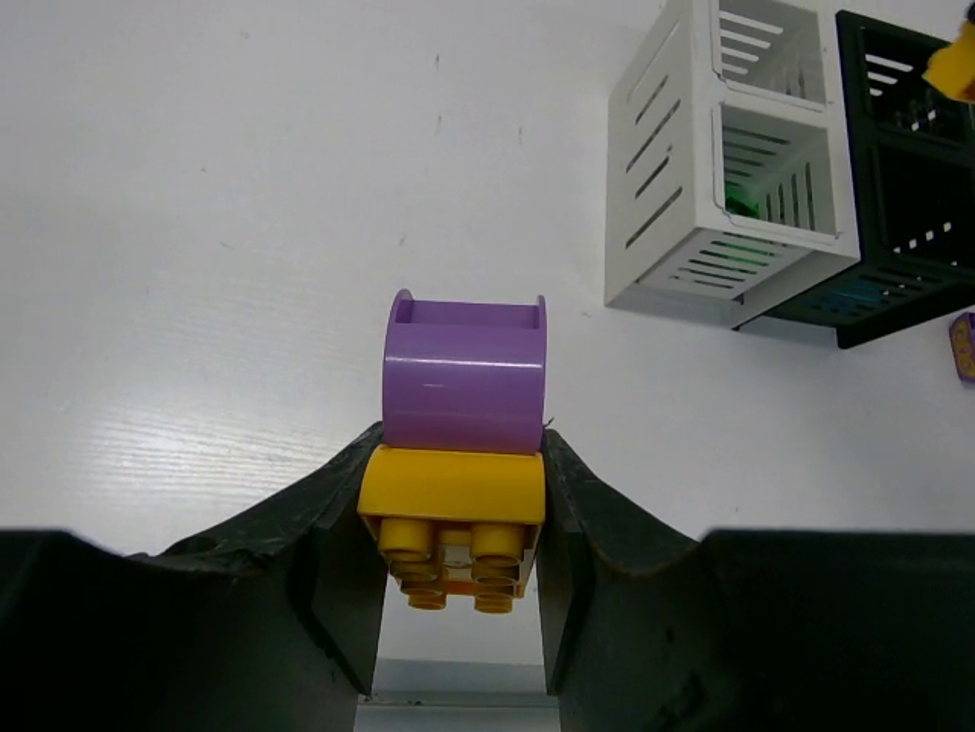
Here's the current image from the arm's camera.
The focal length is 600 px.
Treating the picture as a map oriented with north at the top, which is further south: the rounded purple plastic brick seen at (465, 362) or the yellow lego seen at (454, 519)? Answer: The yellow lego
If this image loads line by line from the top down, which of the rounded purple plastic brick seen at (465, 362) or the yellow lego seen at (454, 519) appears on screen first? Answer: The rounded purple plastic brick
